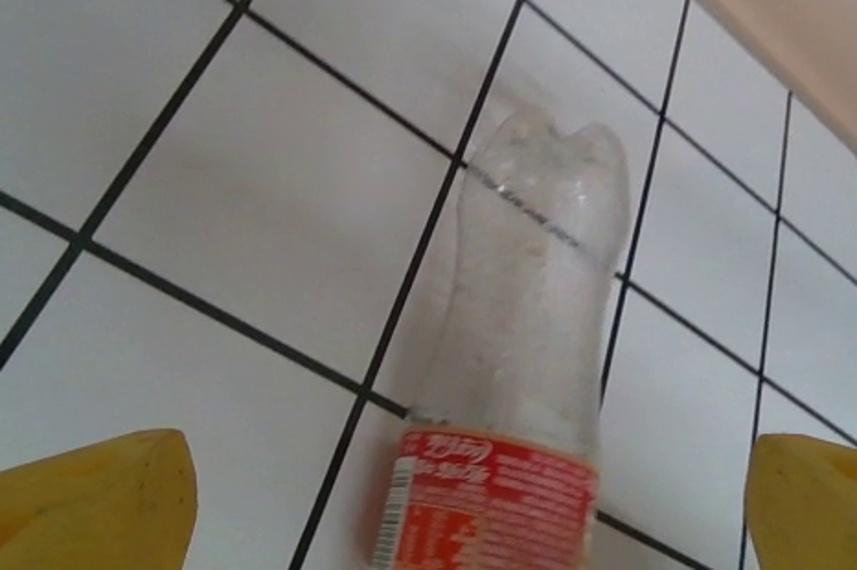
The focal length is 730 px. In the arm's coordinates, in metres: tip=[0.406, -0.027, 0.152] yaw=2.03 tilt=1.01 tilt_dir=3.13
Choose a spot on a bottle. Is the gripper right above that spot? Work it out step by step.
Bottle: pixel (482, 543)
Going straight down, the gripper lands at: (167, 483)
Offset right in the image ≈ 0.068 m
Offset up in the image ≈ -0.015 m
Image right, in the arm's axes = (cos(yaw), sin(yaw)) = (cos(2.03), sin(2.03)) = (-0.443, 0.896)
Image up, in the arm's axes = (-sin(yaw), cos(yaw)) = (-0.896, -0.443)
Move = offset right × image right + offset up × image up = 0.068 × (-0.443, 0.896) + (-0.015) × (-0.896, -0.443) = (-0.017, 0.068) m
Target = tip + move = (0.406, -0.027) + (-0.017, 0.068) = (0.389, 0.041) m
Length of the move = √((-0.017)² + 0.068²) = 0.070 m
Lined up (within 0.02 m)? 0.070 ≥ 0.02, so no
